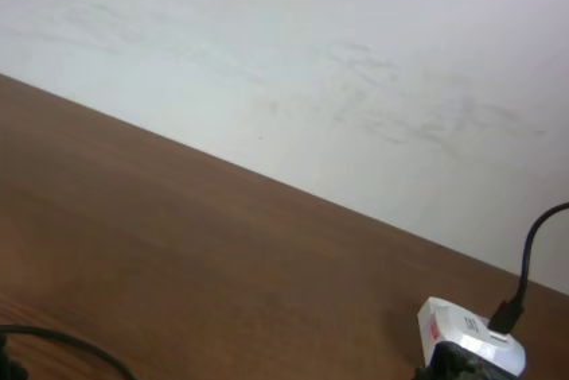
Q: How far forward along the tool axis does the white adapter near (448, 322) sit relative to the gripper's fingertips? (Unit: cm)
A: 20.5 centimetres
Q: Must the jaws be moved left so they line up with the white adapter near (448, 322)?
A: No
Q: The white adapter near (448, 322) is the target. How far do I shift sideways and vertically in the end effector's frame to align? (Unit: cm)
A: 18.0 centimetres to the right, 16.3 centimetres down
